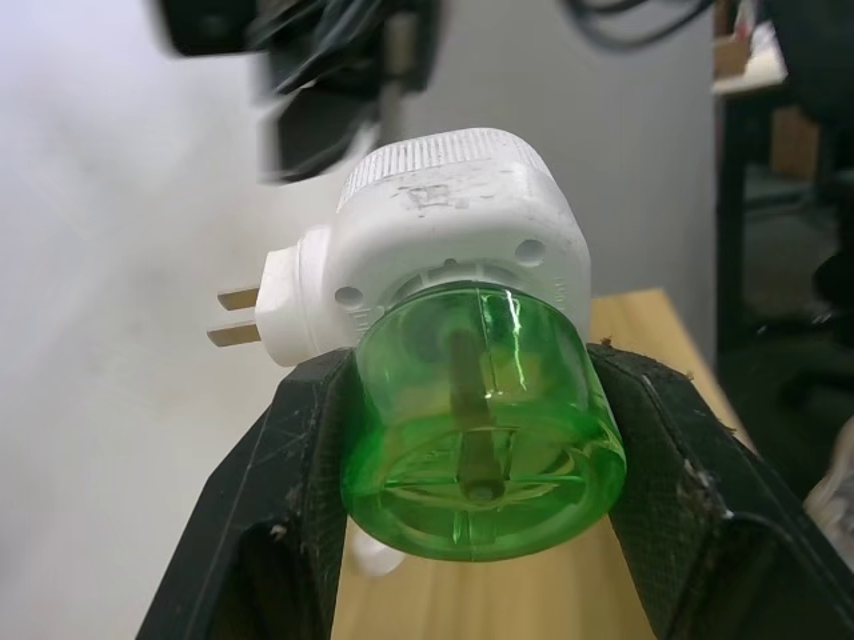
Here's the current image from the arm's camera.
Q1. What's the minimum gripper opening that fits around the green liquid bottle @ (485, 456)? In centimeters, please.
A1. 3.8 centimeters

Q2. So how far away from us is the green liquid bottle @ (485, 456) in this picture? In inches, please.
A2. 2.8 inches

